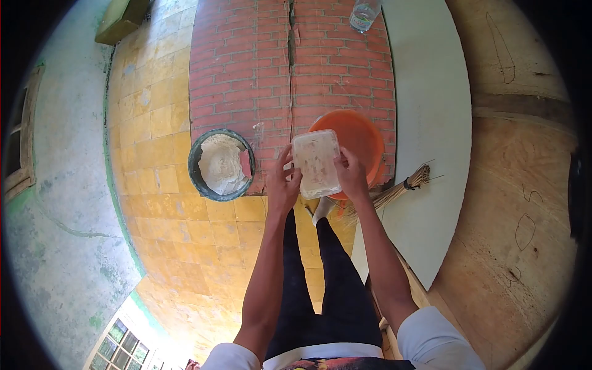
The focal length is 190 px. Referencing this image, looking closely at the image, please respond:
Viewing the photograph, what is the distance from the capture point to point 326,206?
1.101 metres

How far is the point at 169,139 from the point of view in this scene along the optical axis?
3.323 feet

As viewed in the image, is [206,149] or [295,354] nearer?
[295,354]

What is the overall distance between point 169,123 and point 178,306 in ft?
6.061

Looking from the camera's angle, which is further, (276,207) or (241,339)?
(276,207)

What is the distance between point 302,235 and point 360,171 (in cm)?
87.5

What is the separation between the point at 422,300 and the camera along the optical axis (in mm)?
453

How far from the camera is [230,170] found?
66.8 cm

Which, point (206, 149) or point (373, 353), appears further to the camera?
point (206, 149)

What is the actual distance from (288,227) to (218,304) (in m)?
1.306

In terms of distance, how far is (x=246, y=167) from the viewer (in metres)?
0.620

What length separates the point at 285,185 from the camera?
1.367ft

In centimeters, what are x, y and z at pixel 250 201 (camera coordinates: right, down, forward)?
(-28.1, 4.5, 119.1)

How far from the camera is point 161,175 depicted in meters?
1.091

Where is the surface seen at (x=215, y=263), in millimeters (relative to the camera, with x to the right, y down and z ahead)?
(-621, 547, 1328)

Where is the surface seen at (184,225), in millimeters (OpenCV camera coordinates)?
(-801, 229, 1207)

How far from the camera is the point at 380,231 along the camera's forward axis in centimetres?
38.4

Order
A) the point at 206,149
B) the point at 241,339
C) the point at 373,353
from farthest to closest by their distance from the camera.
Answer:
the point at 206,149 > the point at 373,353 > the point at 241,339

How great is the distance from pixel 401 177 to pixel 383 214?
224 mm

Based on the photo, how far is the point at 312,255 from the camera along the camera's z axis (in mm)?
1290

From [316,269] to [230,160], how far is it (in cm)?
104.3

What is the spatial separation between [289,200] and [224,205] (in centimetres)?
87.3

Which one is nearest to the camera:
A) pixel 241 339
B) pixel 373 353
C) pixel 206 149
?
pixel 241 339
